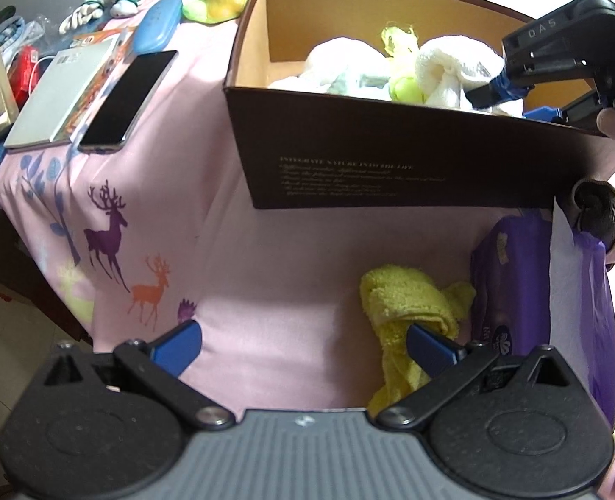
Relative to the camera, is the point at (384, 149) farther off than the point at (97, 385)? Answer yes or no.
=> yes
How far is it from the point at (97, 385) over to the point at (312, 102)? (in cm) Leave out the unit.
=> 13.6
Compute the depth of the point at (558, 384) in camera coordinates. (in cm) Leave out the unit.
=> 6.5
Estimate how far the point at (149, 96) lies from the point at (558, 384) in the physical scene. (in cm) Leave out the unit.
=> 42.0
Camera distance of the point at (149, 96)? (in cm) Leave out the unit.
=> 30.7
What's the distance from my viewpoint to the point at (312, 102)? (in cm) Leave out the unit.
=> 13.2
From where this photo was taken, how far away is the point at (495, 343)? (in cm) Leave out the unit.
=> 15.4
